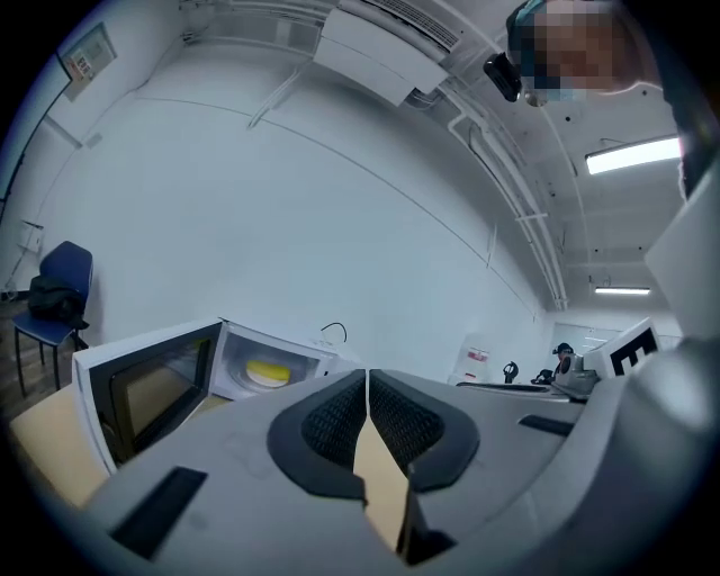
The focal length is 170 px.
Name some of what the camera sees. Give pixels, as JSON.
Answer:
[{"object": "yellow corn", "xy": [268, 372]}]

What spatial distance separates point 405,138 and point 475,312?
1.797 meters

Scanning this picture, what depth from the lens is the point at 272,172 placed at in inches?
31.99

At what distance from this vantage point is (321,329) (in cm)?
94.9

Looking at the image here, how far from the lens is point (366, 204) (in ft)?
3.478

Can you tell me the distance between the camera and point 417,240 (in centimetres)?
123.7

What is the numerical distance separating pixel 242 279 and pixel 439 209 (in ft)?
5.100

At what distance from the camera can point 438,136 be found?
1.372 m

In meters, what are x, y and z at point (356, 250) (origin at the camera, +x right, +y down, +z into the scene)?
(-0.042, -0.222, 1.034)

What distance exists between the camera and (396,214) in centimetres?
116.0

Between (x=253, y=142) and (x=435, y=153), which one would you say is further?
(x=435, y=153)

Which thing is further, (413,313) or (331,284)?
(413,313)

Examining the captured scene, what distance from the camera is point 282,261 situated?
0.859m

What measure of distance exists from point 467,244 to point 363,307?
124.3cm

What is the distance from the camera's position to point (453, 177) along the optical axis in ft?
4.783

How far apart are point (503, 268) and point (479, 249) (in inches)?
23.64

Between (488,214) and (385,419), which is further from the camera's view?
(488,214)

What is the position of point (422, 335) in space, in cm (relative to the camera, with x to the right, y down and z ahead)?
(46.4, 38.9, 125.6)
